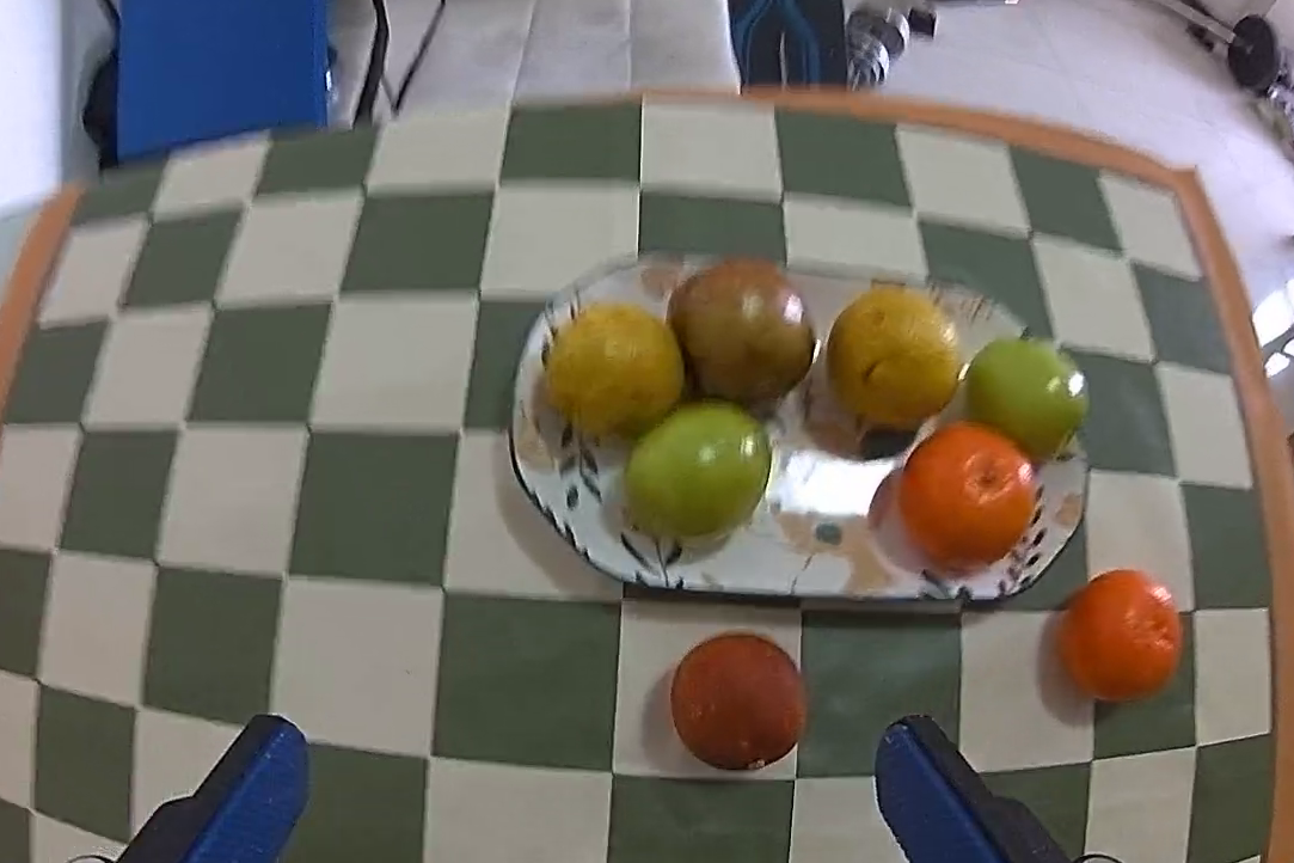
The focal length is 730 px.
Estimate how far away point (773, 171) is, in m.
0.380
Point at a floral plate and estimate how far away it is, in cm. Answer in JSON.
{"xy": [825, 532], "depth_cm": 31.5}
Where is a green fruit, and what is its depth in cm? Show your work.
Pixel: (699, 467)
Edges: (626, 470), (770, 470)
Size in pixels = 770 - 626 = 144 px
Real size: about 5.7 cm
Distance from the camera = focal length * real size / size in pixels = 730 * 5.7 / 144 = 28.9 cm
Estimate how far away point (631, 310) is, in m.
0.296
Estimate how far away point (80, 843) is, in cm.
29.5
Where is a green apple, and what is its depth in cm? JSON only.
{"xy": [1024, 386], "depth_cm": 28.1}
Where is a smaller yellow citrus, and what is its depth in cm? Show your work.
Pixel: (613, 375)
Edges: (545, 369), (684, 369)
Size in pixels = 684 - 545 = 139 px
Real size: about 5.7 cm
Distance from the camera = focal length * real size / size in pixels = 730 * 5.7 / 139 = 29.9 cm
